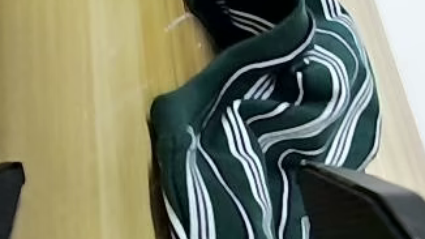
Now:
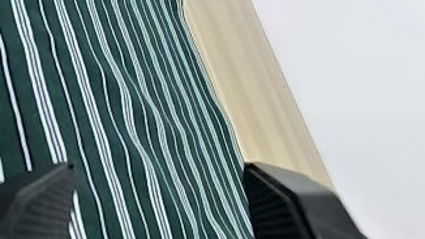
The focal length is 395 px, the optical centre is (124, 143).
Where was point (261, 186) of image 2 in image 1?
on the gripper
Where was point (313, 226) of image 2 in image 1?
on the gripper
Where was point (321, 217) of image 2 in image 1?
on the gripper
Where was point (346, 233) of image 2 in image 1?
on the gripper
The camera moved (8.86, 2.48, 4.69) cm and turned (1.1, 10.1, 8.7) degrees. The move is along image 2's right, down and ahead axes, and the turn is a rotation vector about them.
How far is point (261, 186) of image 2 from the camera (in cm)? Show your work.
Same point in image 1: it moves with the camera, so can't triangulate
Depth by eye ≈ 8.4 cm
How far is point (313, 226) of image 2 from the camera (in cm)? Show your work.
Same point in image 1: it moves with the camera, so can't triangulate
Depth by eye ≈ 6.6 cm
